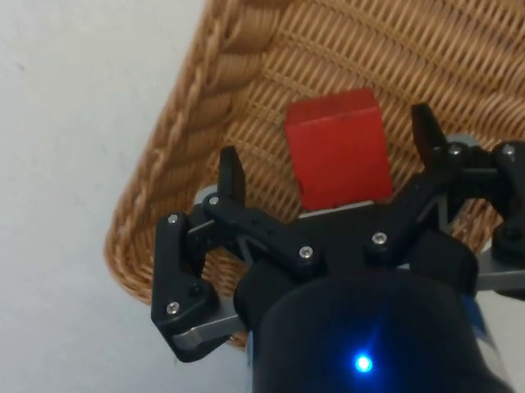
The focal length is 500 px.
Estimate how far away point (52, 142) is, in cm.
34.3
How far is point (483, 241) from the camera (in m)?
0.287
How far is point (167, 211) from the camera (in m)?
0.318
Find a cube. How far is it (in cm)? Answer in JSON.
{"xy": [338, 147], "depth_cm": 25.9}
